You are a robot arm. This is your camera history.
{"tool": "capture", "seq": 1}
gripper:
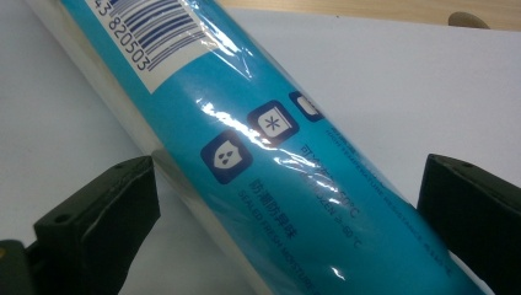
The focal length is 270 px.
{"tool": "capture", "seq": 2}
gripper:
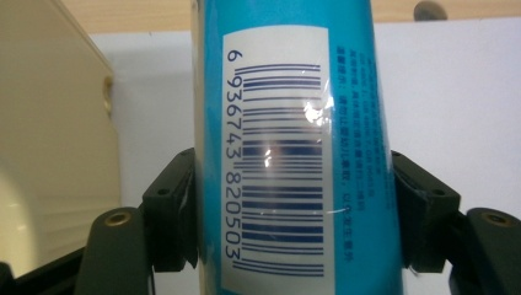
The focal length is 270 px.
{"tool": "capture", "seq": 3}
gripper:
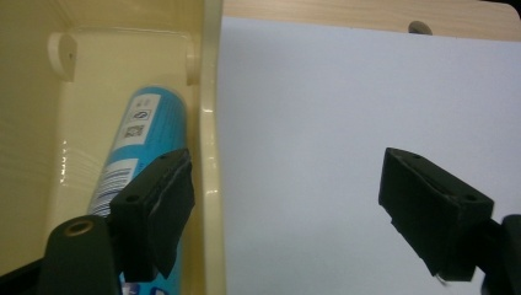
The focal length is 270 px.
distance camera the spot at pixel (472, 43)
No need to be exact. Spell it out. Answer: four hundred forty-seven millimetres
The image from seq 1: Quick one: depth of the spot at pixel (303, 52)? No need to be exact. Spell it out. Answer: one hundred sixty millimetres
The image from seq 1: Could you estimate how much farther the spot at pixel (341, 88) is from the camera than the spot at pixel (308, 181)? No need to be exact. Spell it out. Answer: eighty-two millimetres
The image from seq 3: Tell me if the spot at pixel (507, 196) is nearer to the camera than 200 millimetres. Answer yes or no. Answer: no
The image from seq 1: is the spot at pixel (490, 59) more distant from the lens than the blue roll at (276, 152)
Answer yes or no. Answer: yes
